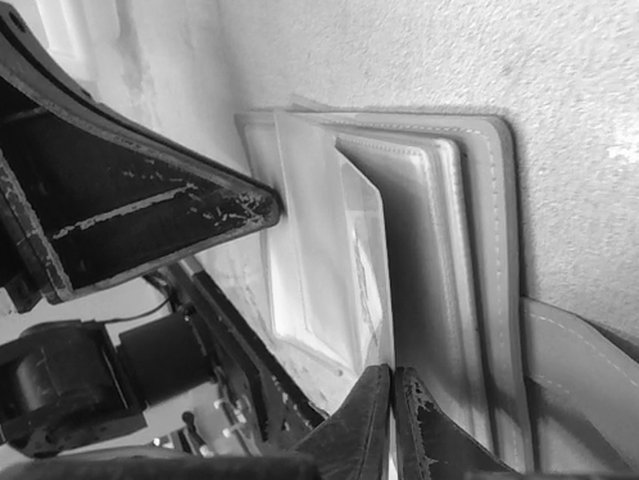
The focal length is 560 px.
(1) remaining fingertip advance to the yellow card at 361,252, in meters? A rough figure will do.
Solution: 0.03 m from the fingertips.
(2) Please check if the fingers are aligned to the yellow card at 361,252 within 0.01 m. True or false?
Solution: False.
